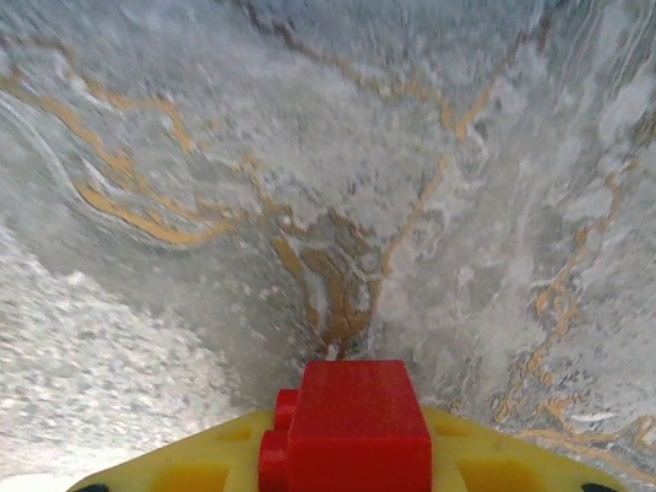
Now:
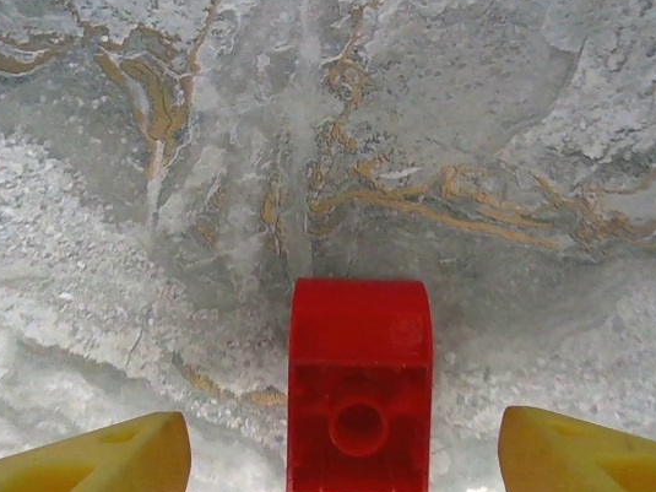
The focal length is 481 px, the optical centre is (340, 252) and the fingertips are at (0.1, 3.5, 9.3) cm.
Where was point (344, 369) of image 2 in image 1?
out of view
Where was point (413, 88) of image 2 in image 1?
[625, 328]
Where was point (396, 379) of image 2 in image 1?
out of view
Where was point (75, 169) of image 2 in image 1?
[229, 364]
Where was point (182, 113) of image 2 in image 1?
[363, 319]
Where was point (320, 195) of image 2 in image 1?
[502, 429]
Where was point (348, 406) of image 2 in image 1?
out of view
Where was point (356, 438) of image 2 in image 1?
out of view
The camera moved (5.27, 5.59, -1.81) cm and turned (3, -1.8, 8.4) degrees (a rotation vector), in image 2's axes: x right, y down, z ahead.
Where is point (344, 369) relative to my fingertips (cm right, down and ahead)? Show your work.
Same point in image 1: out of view, so can't triangulate
Estimated depth ~ 9.7 cm
Right of the camera = (x - centre x) * depth / focal length = (344 - 340) * 9.7 / 481 = 0.1 cm
Down from the camera = (y - centre y) * depth / focal length = (369 - 252) * 9.7 / 481 = 2.4 cm
Offset = (right, down, depth) - fingertips = (0.1, 2.4, 9.7) - (0.1, 3.5, 9.3) = (0.0, -1.1, 0.4) cm
Between the fingers? maybe
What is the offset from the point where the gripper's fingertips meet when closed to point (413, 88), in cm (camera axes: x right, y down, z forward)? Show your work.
Same point in image 1: (625, 328)
Lens distortion: small
Corrected for the turn = (625, 328) rotated by (-3, 1.8, -8.4) degrees = (658, 311)
Parallax in x = 658 - 413 = 245 px
Pixels from centre = 658 - 340 = 318 px
Depth = (focal length * move right - pixels from centre * move ahead) / parallax = (481 * 5.27 - 318 * (-1.81)) / 245 = (2534.87 - (-575.58)) / 245 = 3110.45 / 245 = 12.7 cm
Right of the camera = (x - centre x) * depth / focal length = (413 - 340) * 12.7 / 481 = 1.9 cm
Down from the camera = (y - centre y) * depth / focal length = (88 - 252) * 12.7 / 481 = -4.3 cm
Offset = (right, down, depth) - fingertips = (1.9, -4.3, 12.7) - (0.1, 3.5, 9.3) = (1.8, -7.8, 3.4) cm
Between the fingers? no
